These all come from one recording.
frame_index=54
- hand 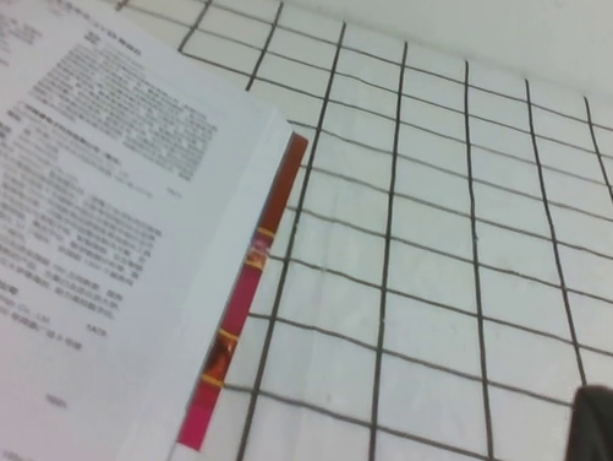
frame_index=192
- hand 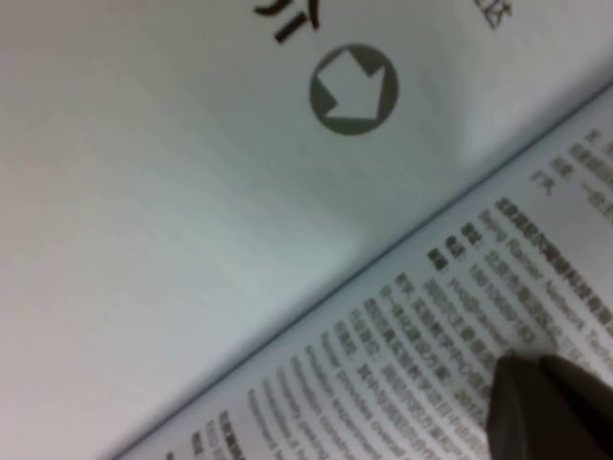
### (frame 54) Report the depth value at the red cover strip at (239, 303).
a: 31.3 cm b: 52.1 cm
a

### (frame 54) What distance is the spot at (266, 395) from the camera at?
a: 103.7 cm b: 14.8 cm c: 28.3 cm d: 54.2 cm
c

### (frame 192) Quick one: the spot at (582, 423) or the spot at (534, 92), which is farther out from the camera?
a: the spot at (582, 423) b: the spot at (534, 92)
b

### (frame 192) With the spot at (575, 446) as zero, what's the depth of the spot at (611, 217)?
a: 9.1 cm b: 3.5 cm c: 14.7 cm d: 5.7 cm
b

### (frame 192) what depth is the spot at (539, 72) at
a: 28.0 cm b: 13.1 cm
b

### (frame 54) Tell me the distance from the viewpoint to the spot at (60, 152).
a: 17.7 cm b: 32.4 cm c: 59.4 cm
b

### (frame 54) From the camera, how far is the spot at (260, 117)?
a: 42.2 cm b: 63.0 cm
a

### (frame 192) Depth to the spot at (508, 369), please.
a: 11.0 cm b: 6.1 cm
a

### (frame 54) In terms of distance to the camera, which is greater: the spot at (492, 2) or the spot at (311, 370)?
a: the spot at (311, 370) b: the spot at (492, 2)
b

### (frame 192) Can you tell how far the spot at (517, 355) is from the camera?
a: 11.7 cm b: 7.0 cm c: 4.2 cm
a

